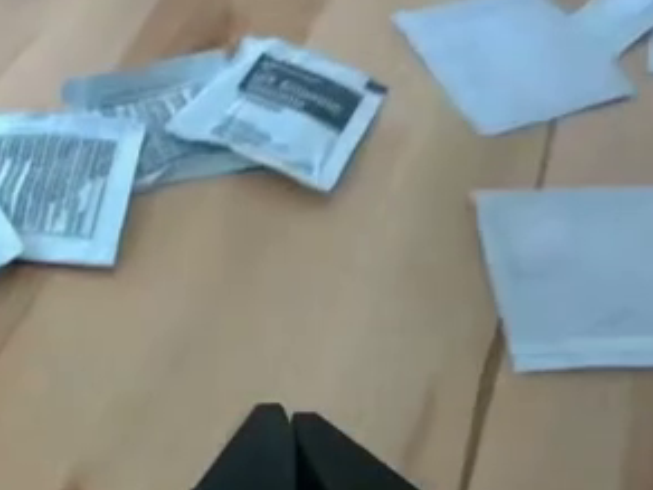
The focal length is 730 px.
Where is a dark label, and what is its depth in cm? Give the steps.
Pixel: (287, 86)
Opposite edges: (251, 71), (355, 113)
Span in the image = √((355 - 251)² + (113 - 71)²) = 112 px
Actual span ≈ 3.6 cm
Distance = focal length × actual span / span in the image = 730 × 3.6 / 112 = 23.5 cm
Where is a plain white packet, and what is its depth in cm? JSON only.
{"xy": [611, 296], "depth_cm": 19.6}
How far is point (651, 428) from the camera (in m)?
0.176
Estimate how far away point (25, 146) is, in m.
0.217
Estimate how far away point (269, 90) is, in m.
0.229
